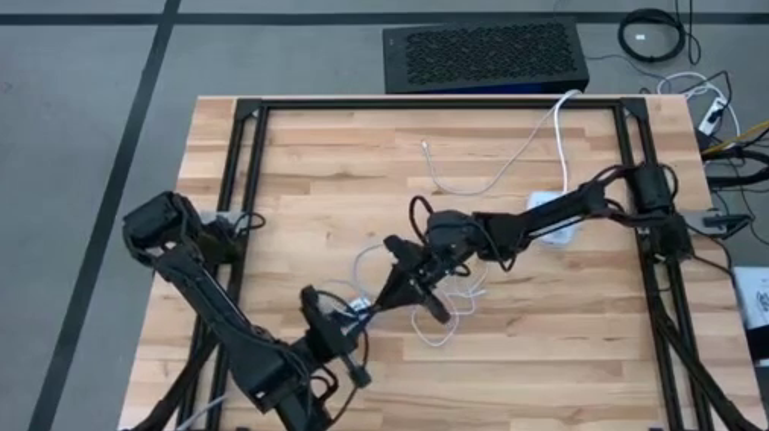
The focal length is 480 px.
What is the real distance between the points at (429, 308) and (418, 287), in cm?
6.1
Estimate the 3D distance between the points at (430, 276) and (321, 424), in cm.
27.5
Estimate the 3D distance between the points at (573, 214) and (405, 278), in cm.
31.8
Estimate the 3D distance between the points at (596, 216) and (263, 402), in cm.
54.4
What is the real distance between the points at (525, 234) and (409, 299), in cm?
23.3
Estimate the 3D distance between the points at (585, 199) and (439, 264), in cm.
26.8
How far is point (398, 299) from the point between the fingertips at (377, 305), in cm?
4.2
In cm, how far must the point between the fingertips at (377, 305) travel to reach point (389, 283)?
4.5
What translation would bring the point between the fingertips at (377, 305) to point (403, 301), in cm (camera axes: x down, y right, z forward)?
-0.9, 4.5, -0.4
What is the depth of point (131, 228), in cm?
64.8
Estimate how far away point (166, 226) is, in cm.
66.5
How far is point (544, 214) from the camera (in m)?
0.760
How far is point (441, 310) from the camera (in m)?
0.774
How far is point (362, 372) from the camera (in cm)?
73.8
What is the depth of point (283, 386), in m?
0.680
